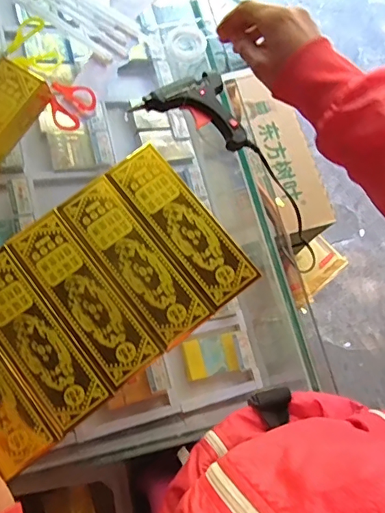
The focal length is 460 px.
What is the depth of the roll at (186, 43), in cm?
58.8
